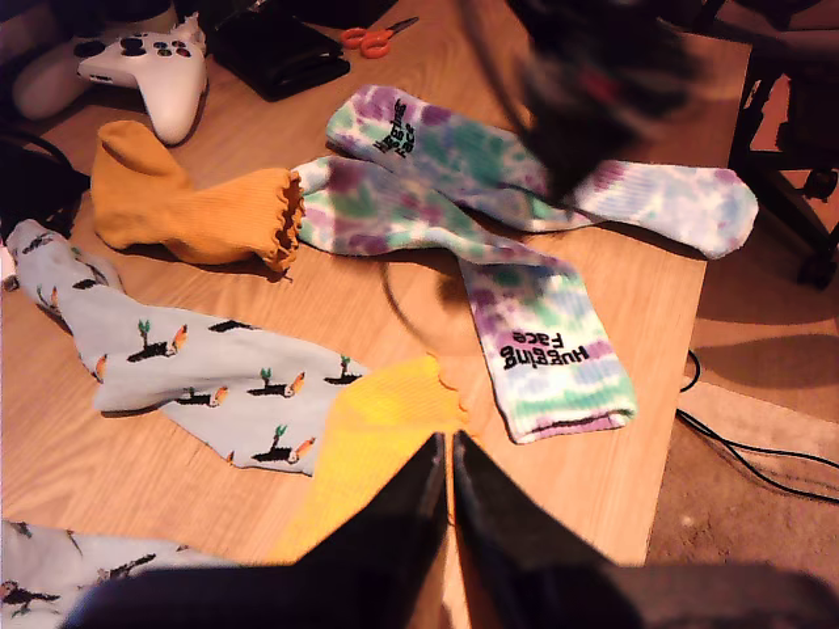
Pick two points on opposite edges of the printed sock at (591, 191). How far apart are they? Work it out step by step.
Physical size ≈ 31.5 cm
Opposite edges: (328, 127), (750, 230)
Size in the image = √((750 - 328)² + (230 - 127)²) = 434 px
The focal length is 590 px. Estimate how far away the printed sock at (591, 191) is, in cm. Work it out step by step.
Depth = focal length · physical size / size in the image = 590 · 31.5 / 434 = 42.8 cm
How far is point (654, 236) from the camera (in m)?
0.42
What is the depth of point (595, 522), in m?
0.29
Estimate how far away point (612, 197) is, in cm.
41.3
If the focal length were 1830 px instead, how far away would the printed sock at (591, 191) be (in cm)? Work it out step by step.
Depth = focal length · physical size / size in the image = 1830 · 31.5 / 434 = 132.8 cm
